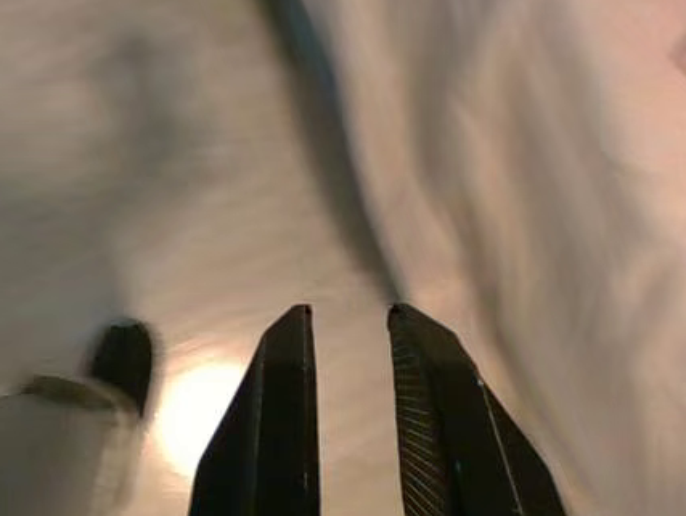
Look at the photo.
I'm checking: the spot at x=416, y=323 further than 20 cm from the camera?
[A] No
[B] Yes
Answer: [A]
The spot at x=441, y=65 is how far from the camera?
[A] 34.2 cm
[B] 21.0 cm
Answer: [A]
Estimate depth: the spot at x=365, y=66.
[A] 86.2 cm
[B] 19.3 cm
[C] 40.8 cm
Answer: [C]
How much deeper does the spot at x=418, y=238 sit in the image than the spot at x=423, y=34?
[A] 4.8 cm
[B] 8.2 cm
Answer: [B]
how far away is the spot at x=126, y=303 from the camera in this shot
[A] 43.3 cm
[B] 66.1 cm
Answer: [B]
